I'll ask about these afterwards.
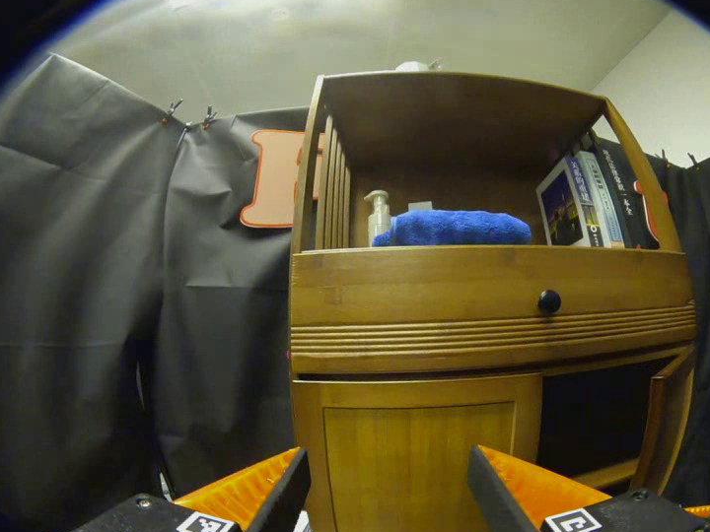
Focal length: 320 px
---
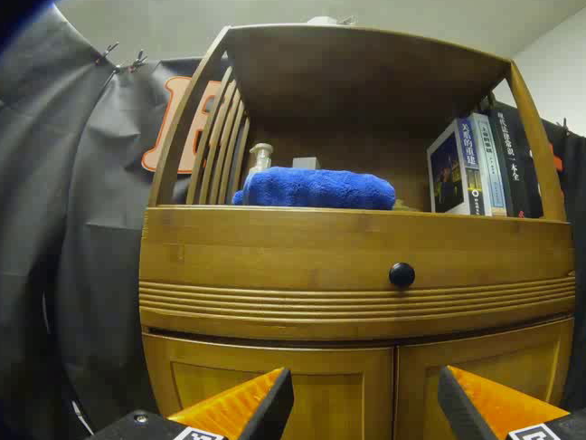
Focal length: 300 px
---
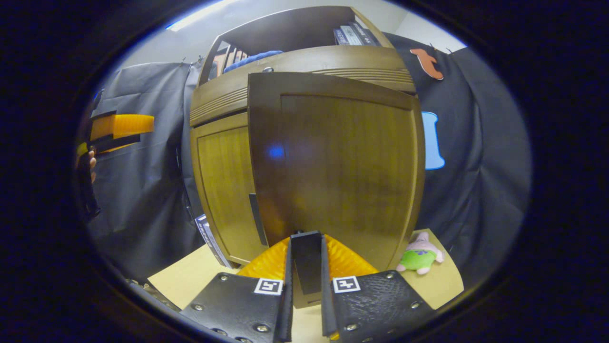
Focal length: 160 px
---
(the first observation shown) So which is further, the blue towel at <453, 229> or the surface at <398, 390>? the blue towel at <453, 229>
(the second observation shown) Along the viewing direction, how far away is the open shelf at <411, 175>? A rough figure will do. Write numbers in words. sixty-six centimetres
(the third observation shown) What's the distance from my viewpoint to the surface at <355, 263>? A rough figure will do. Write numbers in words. nine centimetres
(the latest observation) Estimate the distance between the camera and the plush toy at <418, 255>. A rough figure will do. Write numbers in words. thirty-nine centimetres
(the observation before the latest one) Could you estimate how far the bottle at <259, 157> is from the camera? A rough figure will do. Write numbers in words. fifty-five centimetres
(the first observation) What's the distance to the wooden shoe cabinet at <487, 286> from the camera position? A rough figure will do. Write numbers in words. thirty centimetres
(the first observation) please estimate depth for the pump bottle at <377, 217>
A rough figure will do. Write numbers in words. fifty-nine centimetres
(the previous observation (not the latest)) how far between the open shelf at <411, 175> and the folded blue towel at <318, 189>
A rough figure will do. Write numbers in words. forty-four centimetres
